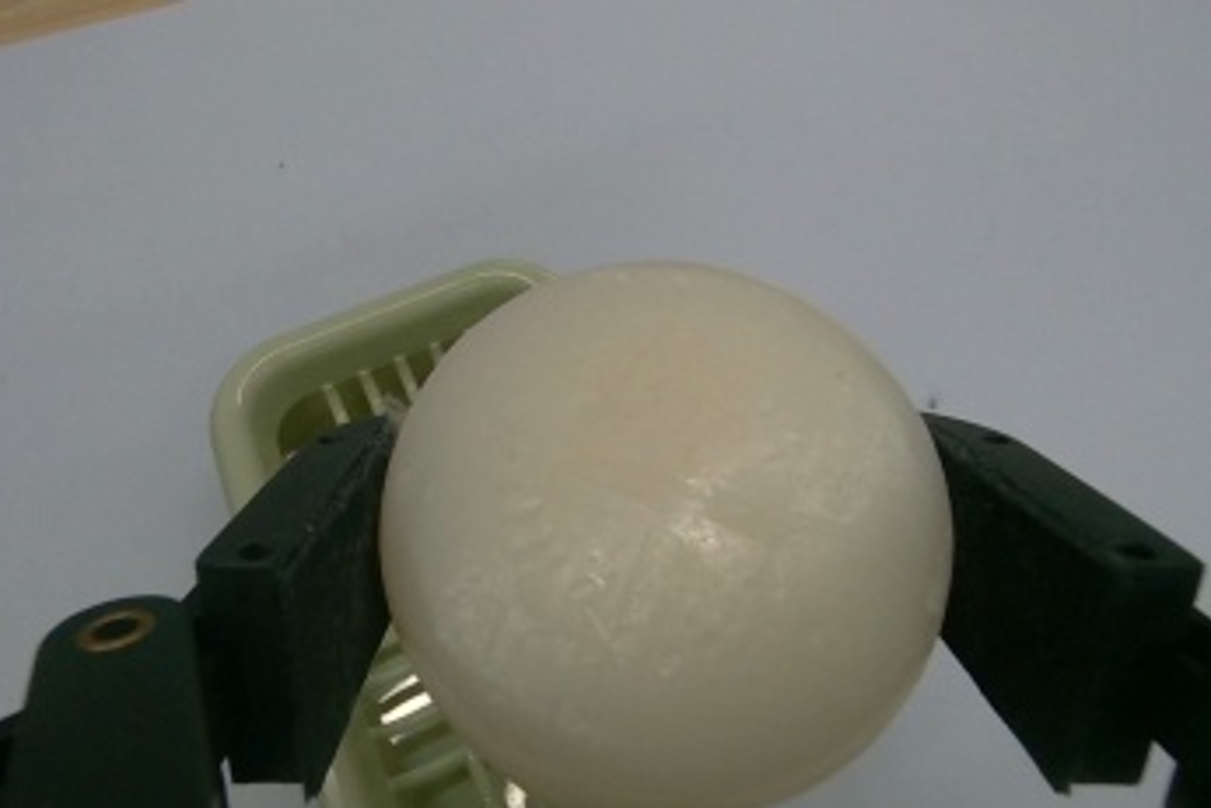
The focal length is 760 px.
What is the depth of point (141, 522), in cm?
18.0
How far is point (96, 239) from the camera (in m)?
0.218
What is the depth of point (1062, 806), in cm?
15.5
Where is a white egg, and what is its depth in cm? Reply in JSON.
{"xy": [666, 533], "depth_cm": 7.2}
